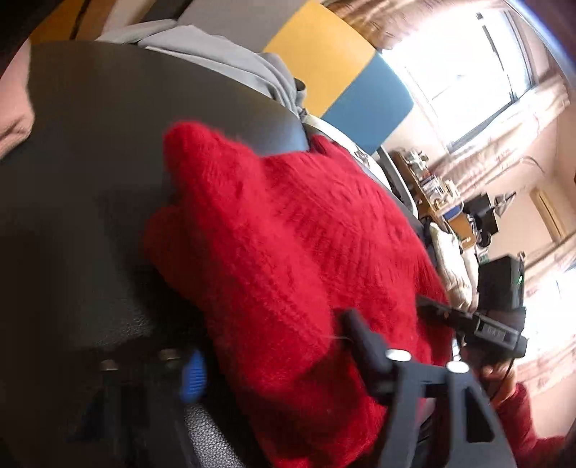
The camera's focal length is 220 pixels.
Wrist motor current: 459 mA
What's the camera's distance to pixel (421, 141) in centimeters?

126.8

At what distance from the camera does pixel (422, 124) appear in centimeters?

115.4

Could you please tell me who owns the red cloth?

I'm afraid the photo can't tell me who owns it.

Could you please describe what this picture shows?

A red cloth lies crumpled over a dark, textured surface, with dark gripper jaws in front of it, another gripping device at the right, and a bright window with curtains in the background.

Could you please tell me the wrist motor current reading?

The wrist motor current is 459 mA.

Are the camera and the point @ (324, 68) less than 45 centimeters apart?

nope

Taking depth into account, what's the distance between the point @ (324, 68) and pixel (417, 116) in centimeters?

90.0

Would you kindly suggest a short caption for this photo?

Red cloth on a dark surface

